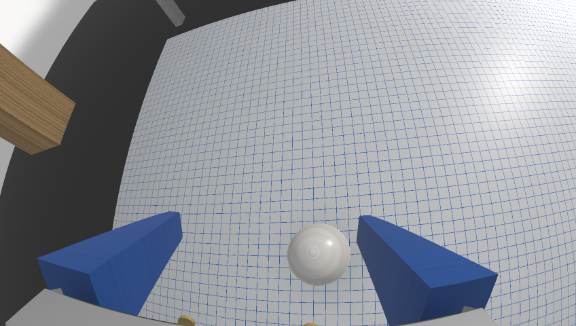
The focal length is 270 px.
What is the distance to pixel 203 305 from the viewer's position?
0.883 ft

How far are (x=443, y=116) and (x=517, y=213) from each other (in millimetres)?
140

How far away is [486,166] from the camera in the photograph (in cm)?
24.1

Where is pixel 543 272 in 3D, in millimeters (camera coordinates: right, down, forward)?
(265, 113, 177)

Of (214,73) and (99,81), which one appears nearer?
(214,73)

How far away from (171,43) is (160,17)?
7.731ft

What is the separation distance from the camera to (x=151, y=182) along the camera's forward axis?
0.360 m

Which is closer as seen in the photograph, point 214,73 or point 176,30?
point 214,73

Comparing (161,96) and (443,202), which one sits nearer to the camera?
(443,202)

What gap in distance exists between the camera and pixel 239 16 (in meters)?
0.461

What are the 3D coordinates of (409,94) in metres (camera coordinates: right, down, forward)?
(0.147, -0.082, 0.300)

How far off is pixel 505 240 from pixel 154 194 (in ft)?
1.420

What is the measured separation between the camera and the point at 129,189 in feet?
1.210

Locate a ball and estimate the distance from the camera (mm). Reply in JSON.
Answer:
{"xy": [318, 254], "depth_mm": 207}

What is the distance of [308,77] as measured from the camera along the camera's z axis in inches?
13.86

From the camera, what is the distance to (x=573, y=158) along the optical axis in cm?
20.3

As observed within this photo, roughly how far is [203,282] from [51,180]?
255.5 cm

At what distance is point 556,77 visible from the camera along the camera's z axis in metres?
0.243
